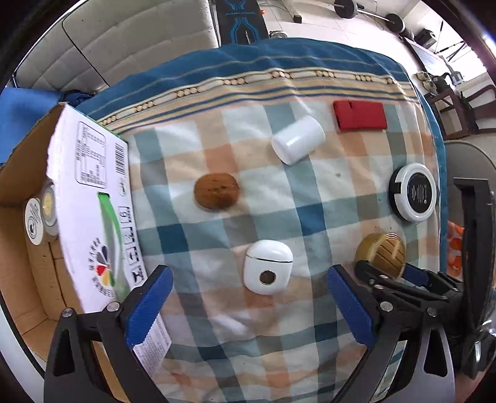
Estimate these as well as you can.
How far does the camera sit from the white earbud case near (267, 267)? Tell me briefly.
It's roughly 171 mm from the lens.
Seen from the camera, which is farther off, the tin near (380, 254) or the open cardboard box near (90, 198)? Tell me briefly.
The tin is more distant.
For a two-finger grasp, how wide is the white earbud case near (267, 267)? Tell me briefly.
About 46 mm across.
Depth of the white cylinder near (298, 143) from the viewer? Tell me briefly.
Roughly 155 mm.
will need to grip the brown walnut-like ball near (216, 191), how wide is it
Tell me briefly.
Looks like 42 mm.
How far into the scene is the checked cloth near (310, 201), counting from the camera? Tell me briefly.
Somewhere near 181 mm.
